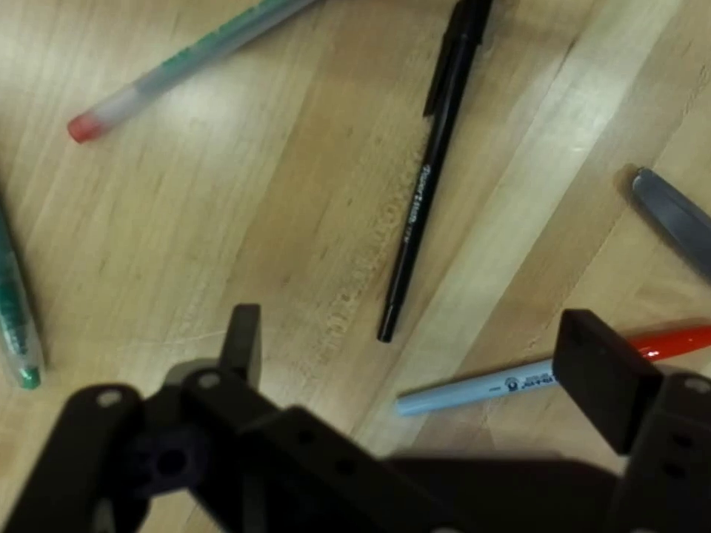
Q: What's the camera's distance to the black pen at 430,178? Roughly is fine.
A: 0.20 m
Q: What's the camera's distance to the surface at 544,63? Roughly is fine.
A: 0.20 m
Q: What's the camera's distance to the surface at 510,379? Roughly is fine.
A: 0.23 m
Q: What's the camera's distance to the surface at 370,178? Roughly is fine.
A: 0.20 m
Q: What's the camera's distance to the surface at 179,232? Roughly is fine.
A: 0.20 m
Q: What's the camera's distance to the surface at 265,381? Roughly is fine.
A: 0.23 m
